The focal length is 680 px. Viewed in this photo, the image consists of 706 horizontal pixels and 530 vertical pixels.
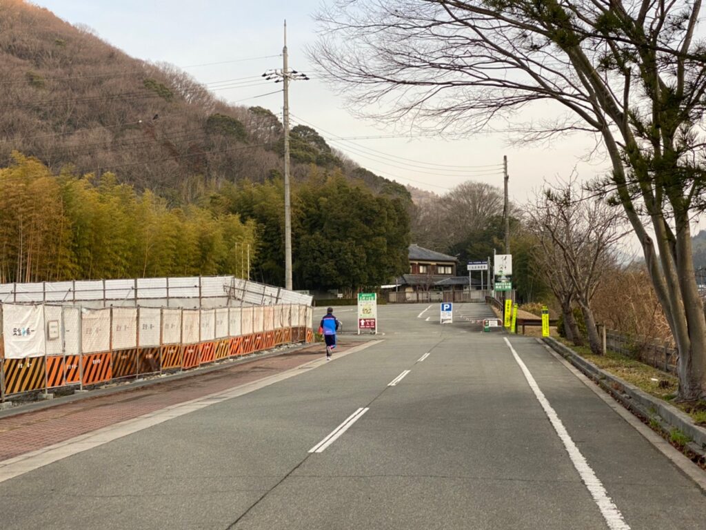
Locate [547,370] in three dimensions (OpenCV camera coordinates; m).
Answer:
(5.26, 2.84, 18.38)

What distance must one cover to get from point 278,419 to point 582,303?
1529 centimetres

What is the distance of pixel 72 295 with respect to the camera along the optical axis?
38.9 metres

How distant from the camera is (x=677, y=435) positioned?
838 cm

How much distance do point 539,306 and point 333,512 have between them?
56912mm

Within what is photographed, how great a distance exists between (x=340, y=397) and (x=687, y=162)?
292 inches

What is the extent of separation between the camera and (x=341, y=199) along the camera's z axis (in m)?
74.2

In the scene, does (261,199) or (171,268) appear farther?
(261,199)

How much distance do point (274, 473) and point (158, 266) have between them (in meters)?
40.7

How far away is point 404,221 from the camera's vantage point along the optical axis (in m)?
78.3

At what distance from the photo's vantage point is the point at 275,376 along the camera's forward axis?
1783 centimetres

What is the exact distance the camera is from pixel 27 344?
43.0 feet

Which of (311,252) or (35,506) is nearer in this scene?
(35,506)

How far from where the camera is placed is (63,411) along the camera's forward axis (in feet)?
40.0

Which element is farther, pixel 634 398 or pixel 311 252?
pixel 311 252

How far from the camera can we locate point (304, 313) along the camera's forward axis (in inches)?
1283

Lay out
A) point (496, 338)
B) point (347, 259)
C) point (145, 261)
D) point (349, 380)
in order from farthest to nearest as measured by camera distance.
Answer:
point (347, 259), point (145, 261), point (496, 338), point (349, 380)

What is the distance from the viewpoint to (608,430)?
9.37 meters

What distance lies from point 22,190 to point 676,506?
34767 mm

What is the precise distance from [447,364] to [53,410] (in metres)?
10.9

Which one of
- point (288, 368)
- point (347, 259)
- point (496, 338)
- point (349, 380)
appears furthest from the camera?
point (347, 259)

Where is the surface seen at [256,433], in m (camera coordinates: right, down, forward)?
(-1.29, 2.24, 9.09)

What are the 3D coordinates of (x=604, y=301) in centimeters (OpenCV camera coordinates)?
(1022, 147, 2767)
